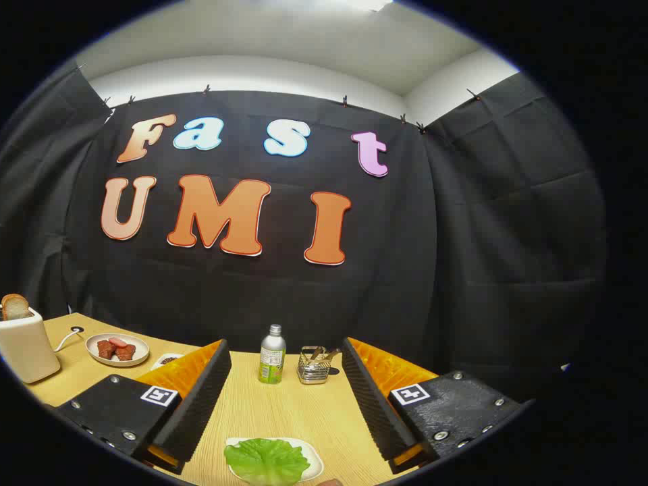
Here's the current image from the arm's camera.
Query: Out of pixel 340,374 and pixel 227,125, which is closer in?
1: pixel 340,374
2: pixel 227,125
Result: 1
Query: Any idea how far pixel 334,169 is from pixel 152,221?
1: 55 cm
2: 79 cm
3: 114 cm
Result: 2
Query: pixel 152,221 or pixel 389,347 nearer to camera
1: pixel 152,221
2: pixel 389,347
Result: 1
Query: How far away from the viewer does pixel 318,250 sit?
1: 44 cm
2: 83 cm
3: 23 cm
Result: 2
